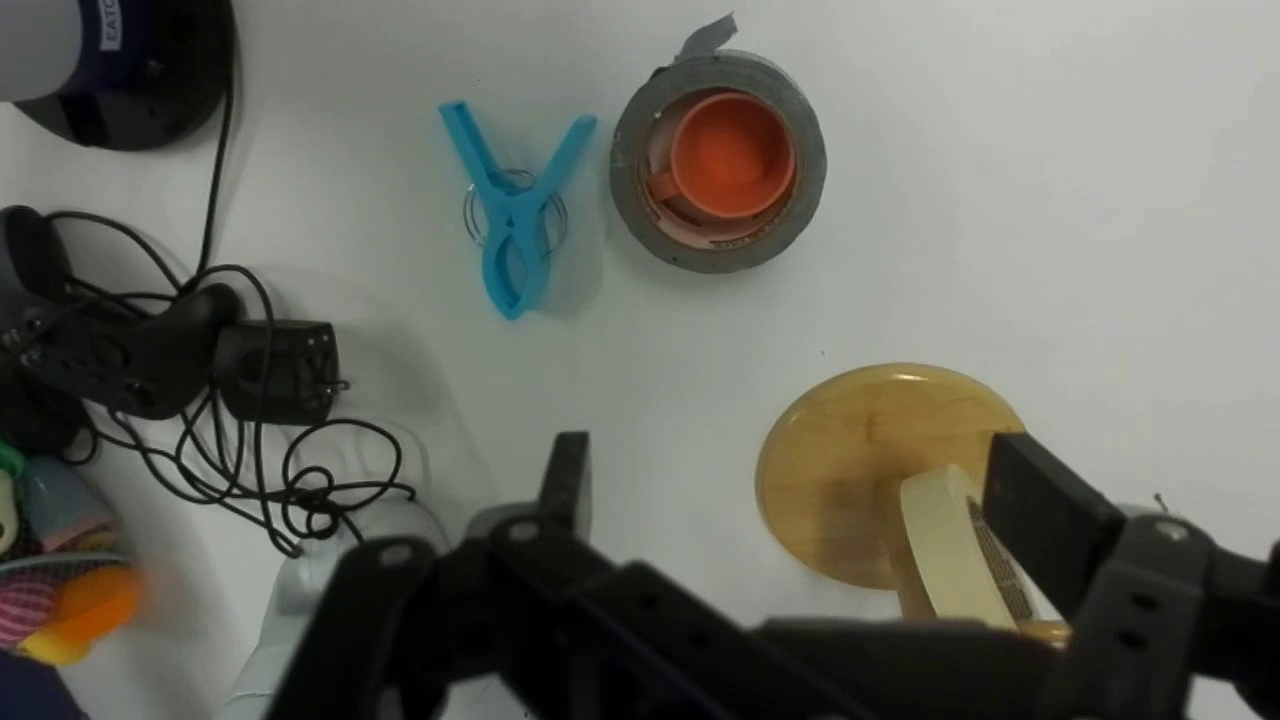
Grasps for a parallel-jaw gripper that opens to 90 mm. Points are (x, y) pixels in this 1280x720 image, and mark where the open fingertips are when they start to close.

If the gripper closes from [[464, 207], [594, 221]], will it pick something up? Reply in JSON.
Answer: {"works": true}

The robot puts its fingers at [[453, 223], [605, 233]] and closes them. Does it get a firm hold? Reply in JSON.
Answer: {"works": true}

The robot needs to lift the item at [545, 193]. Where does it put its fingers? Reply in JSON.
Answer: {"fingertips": [[473, 206], [584, 223]]}

